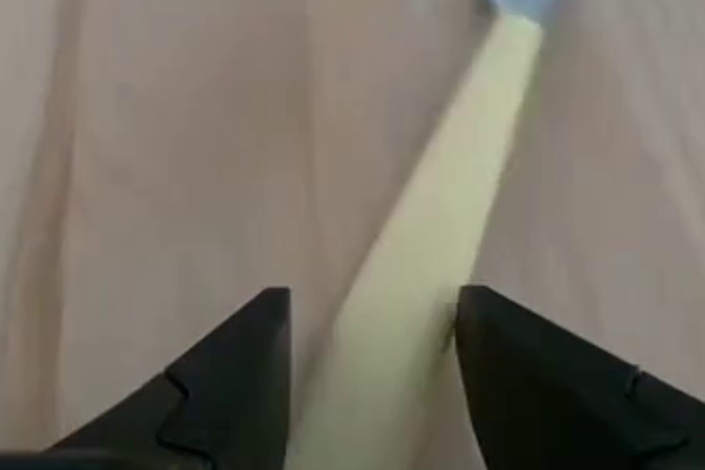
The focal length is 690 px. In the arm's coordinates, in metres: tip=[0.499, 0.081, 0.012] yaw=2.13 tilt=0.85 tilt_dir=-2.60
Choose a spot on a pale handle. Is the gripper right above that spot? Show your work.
Pale handle: at (413, 288)
Going straight down, the gripper lands at: (367, 327)
Offset right in the image ≈ 0.009 m
Offset up in the image ≈ 0.007 m
Image right, in the arm's axes = (cos(yaw), sin(yaw)) = (cos(2.13), sin(2.13)) = (-0.531, 0.848)
Image up, in the arm's axes = (-sin(yaw), cos(yaw)) = (-0.848, -0.531)
Move = offset right × image right + offset up × image up = 0.009 × (-0.531, 0.848) + 0.007 × (-0.848, -0.531) = (-0.011, 0.004) m
Goal = tip + move = (0.499, 0.081) + (-0.011, 0.004) = (0.488, 0.085) m
Length of the move = √((-0.011)² + 0.004²) = 0.012 m
Lined up (within 0.02 m)? 0.012 < 0.02, so yes
